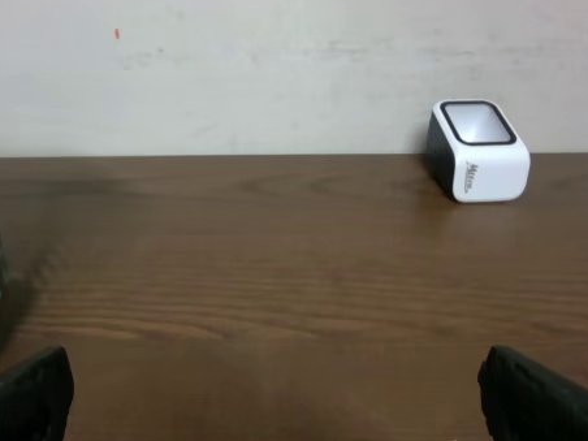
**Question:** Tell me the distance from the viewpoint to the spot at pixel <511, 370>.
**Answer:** About 0.087 m.

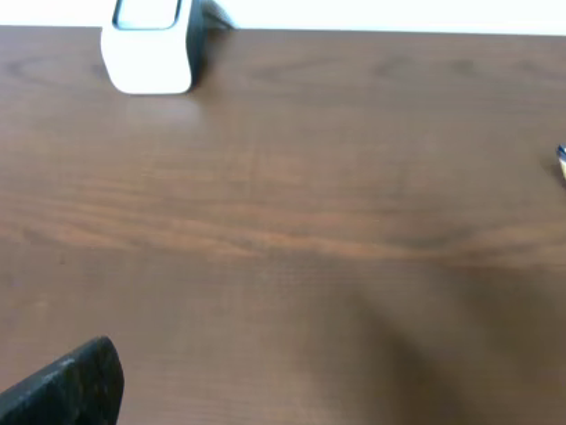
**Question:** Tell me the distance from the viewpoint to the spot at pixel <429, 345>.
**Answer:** About 0.295 m.

